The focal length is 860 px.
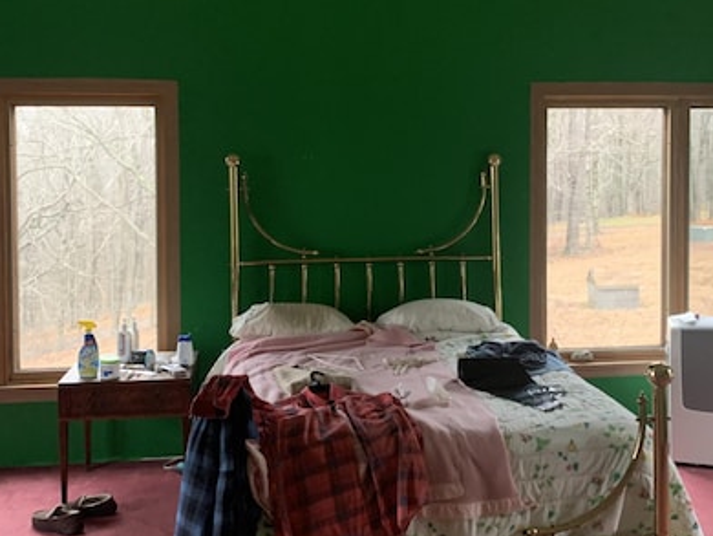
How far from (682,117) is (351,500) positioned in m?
3.14

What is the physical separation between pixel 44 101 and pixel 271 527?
2.73m

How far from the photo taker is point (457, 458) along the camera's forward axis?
2671mm

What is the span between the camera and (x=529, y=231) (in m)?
4.61

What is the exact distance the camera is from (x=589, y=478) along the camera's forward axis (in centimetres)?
275

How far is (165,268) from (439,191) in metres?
1.48

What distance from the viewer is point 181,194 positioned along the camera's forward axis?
175 inches

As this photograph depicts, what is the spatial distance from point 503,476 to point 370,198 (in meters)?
2.13

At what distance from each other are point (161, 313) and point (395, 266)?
123 cm

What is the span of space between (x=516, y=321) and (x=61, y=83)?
8.72ft

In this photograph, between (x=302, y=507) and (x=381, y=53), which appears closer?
(x=302, y=507)

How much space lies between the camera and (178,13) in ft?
14.2

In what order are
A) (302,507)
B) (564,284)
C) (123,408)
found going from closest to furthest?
(302,507), (123,408), (564,284)

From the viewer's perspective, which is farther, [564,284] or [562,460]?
[564,284]

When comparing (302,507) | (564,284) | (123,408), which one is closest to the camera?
(302,507)

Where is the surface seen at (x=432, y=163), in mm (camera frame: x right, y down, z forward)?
(403, -554, 4528)

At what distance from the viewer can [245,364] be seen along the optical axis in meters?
3.67

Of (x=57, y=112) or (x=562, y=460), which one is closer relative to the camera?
(x=562, y=460)

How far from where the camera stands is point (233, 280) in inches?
175

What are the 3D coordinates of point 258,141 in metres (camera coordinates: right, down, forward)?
(-0.50, -0.65, 4.44)

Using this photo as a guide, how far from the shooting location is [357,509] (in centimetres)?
255

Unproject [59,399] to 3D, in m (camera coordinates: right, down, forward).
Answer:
(-1.30, 0.57, 3.88)

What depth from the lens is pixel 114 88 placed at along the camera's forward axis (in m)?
4.33
